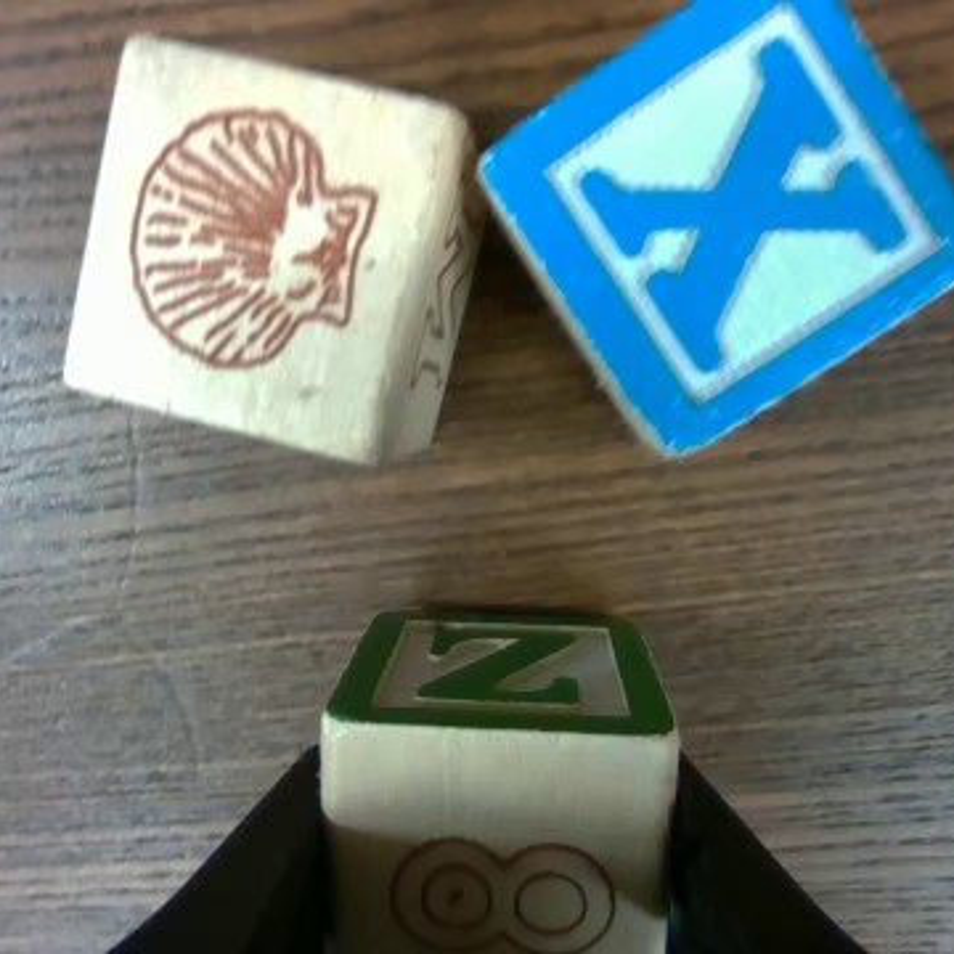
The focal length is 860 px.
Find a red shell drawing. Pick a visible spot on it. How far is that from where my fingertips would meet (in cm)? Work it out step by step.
Where the fingertips would meet: at (496, 790), depth ≈ 9.5 cm
Red shell drawing: at (250, 234), depth ≈ 7.1 cm
Ahead = object depth − fingertip depth = 7.1 − 9.5 = -2.4 cm
Right of the fingertips ≈ -2.0 cm
Down from the fingertips ≈ -5.5 cm
Straight-line distance = √(ahead² + right² + down²) = √((-2.4)² + (-2.0)² + (-5.5)²) = 6.3 cm
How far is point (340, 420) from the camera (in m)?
0.072
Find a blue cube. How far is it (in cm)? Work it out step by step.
Location: (738, 223)
Edge pixels: (563, 314), (897, 98)
Size in pixels = √((897 − 563)² + (314 − 98)²) = 398 px
Physical size ≈ 3.0 cm
Depth = focal length × physical size / size in pixels = 860 × 3.0 / 398 = 6.5 cm
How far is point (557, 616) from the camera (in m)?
0.103
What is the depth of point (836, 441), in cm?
9.8
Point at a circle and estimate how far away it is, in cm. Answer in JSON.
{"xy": [549, 902], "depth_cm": 7.7}
